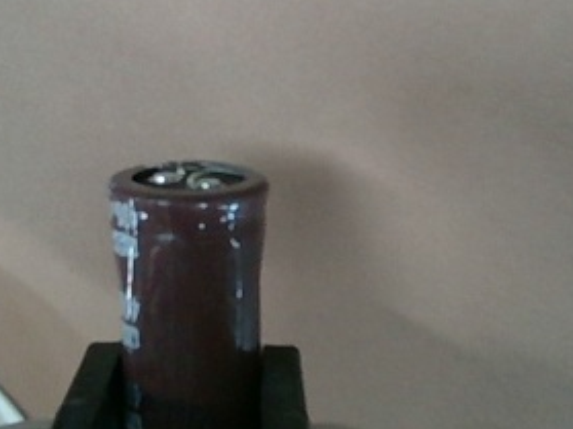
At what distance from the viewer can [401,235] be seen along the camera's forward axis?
0.195 meters

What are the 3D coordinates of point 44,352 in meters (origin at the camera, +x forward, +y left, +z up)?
(0.227, 0.069, -0.039)

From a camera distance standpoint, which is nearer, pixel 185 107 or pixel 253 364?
pixel 253 364

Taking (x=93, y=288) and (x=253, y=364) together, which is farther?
(x=93, y=288)

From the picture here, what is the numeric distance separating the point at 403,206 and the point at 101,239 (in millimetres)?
80

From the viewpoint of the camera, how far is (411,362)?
20.6cm

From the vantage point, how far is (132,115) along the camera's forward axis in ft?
0.653

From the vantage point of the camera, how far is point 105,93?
199mm

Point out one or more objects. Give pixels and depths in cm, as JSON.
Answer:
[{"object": "electrolytic capacitor", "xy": [189, 337], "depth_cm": 14.4}]

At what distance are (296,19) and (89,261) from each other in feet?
0.284

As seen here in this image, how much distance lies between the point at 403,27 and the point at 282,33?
0.092 ft

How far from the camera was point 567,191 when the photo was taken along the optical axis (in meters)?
0.184

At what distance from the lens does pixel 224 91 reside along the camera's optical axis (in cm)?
19.2

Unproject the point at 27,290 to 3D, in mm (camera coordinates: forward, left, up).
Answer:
(222, 72, -21)

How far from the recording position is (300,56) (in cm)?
18.6

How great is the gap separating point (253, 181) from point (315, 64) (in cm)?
4.8

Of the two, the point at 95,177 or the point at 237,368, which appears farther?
the point at 95,177

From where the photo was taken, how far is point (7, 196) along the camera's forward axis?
21.4 centimetres
